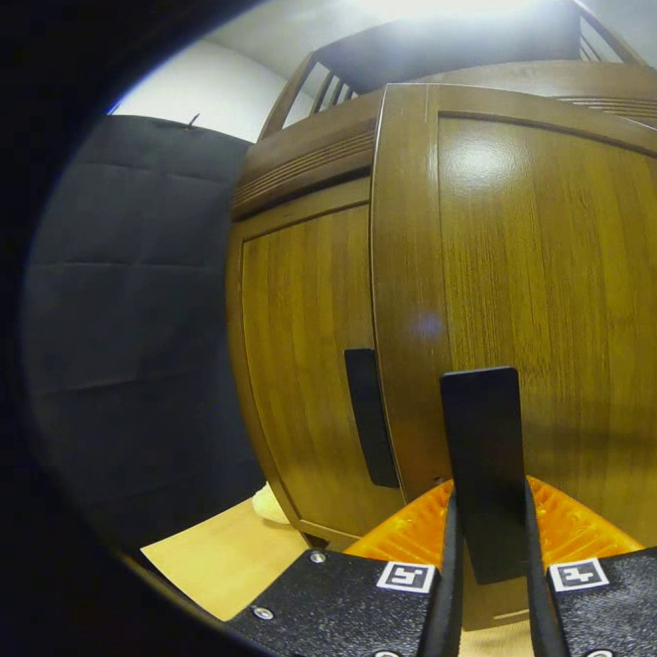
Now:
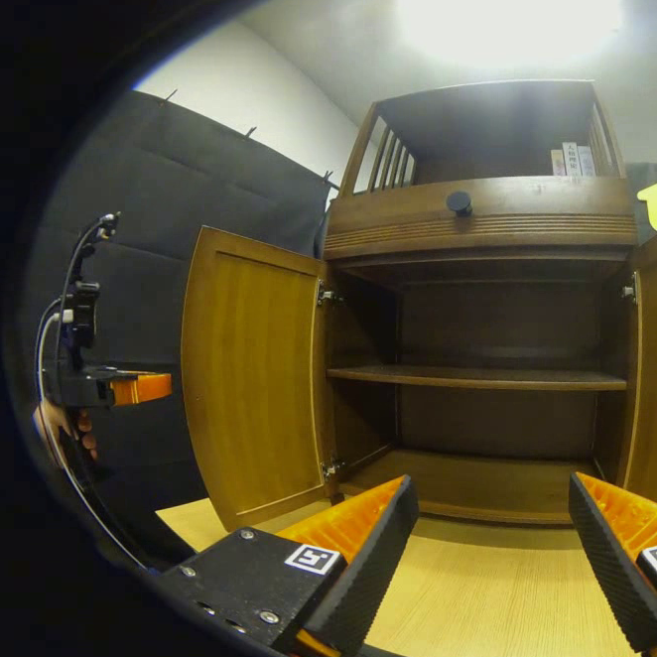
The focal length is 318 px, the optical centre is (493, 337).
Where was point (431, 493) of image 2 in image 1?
hidden
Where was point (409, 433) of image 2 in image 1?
hidden
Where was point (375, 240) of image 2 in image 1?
[290, 177]
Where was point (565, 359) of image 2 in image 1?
hidden
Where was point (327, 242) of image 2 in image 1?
[237, 196]
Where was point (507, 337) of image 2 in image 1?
hidden
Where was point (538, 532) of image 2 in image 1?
hidden
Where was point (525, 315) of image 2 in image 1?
hidden
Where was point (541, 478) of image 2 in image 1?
hidden
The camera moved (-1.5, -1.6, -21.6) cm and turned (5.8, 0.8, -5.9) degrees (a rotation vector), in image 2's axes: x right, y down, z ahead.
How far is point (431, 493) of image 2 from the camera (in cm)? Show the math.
Match in image 1: hidden, so can't triangulate
Depth ≈ 57.3 cm
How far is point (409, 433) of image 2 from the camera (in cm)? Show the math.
Match in image 1: hidden, so can't triangulate
Depth ≈ 91.0 cm
